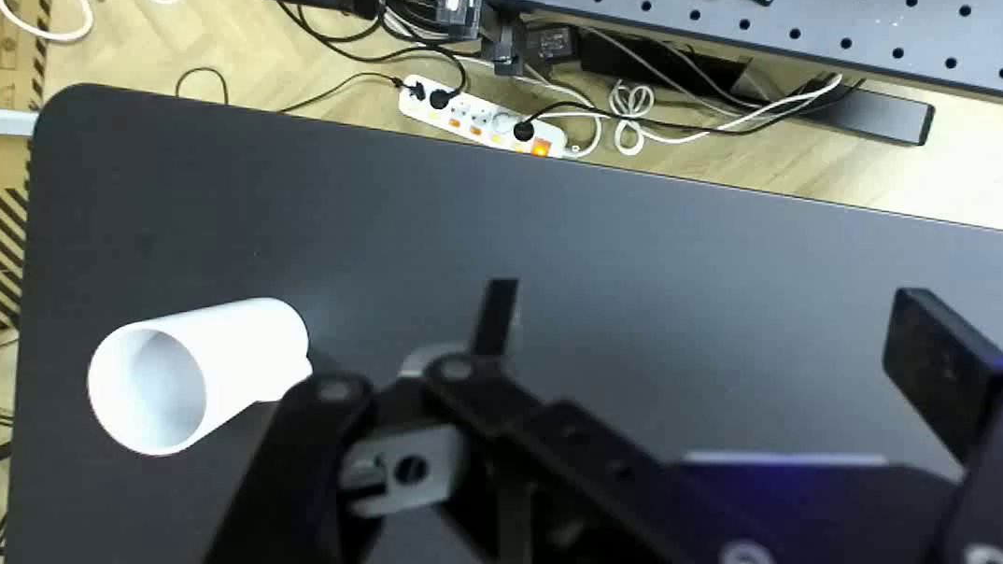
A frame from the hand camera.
- Reading the image line by line, starting at the top like a page of text, which of the power strip or the mug comes later?
- the mug
- A horizontal scan of the image sees the mug before the power strip. At which edge, left or right, does the scan finish?
- right
- With image rows numbered from the top starting at zero, is the row number of the power strip smaller than that of the mug?
- yes
- To narrow the gap between the power strip and the mug by nudging only the mug, which side of the mug do you touch, left or right, in the camera's view?
- left
- If the lens is focused on the mug, should I tell the photographer to turn the focus nearer or farther to sharpen the power strip?
- farther
- Someone says the mug is nearer to the camera than the power strip. Are they right?
- yes
